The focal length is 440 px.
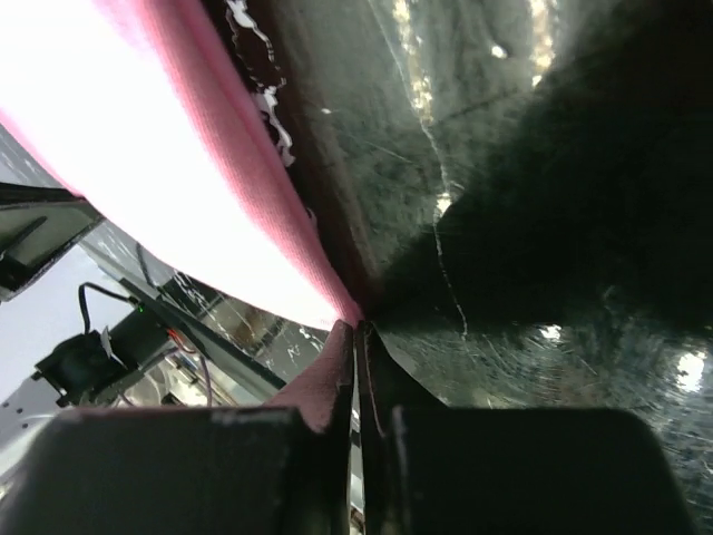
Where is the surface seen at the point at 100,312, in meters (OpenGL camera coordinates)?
(-0.380, -0.059, -0.631)

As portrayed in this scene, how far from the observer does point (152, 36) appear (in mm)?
88

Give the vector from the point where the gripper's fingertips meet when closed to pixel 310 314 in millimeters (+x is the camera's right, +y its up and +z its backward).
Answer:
(-17, 4, -10)

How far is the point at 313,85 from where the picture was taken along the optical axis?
84 millimetres

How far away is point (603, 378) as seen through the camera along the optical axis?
89mm

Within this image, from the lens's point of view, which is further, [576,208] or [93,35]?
[93,35]

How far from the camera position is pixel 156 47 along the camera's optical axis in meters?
0.089

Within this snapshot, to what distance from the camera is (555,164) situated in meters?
0.063

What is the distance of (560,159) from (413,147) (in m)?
0.026

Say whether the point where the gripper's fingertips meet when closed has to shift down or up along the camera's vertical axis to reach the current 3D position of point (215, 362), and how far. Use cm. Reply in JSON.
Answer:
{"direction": "down", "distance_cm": 9.6}

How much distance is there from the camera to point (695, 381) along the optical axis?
0.073 meters

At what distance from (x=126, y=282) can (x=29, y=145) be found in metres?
0.410

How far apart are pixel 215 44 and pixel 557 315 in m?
0.090

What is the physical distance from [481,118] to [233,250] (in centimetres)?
11.0

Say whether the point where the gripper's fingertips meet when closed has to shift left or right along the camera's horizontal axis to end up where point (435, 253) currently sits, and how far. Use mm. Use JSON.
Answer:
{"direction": "right", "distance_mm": 18}

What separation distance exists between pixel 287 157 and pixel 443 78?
0.177 feet

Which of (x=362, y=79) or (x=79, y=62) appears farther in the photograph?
(x=79, y=62)

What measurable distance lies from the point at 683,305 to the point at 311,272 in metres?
0.088

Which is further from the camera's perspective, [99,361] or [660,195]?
[99,361]

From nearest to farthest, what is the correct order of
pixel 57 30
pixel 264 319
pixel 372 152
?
pixel 372 152 < pixel 57 30 < pixel 264 319

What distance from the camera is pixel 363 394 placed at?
88 mm

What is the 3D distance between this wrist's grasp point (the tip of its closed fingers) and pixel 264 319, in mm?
110

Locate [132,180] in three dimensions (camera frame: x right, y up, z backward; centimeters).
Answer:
(-9.1, 3.7, -17.3)

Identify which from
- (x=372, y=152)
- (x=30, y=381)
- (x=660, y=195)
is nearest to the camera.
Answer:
(x=660, y=195)

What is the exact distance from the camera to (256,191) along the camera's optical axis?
0.359 feet

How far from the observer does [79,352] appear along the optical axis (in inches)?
20.41

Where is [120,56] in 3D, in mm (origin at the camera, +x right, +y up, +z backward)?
(-56, 51, -101)
